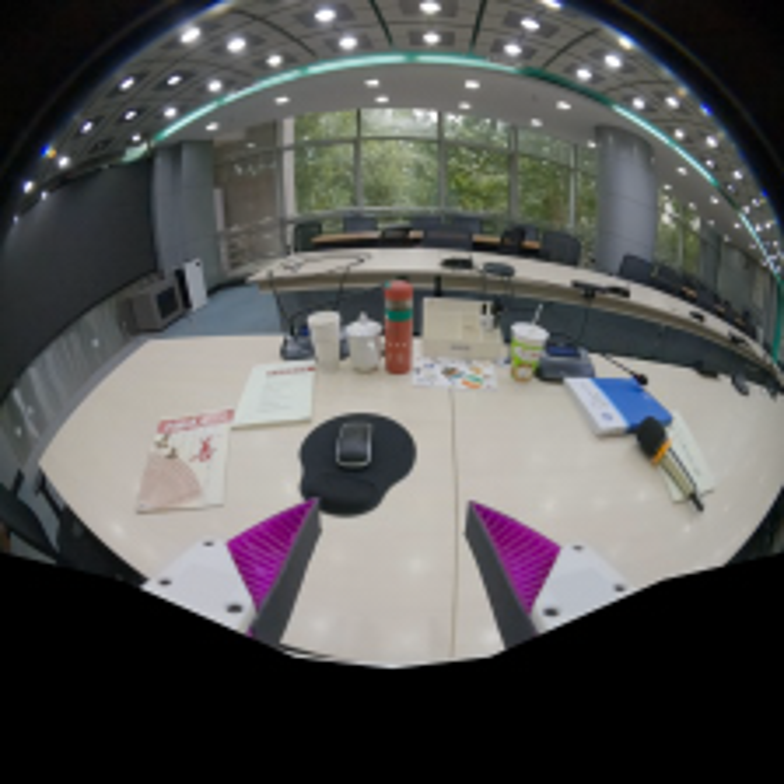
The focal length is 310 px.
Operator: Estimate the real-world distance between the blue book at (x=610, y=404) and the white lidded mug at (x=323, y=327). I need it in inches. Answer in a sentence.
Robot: I get 28.4 inches.
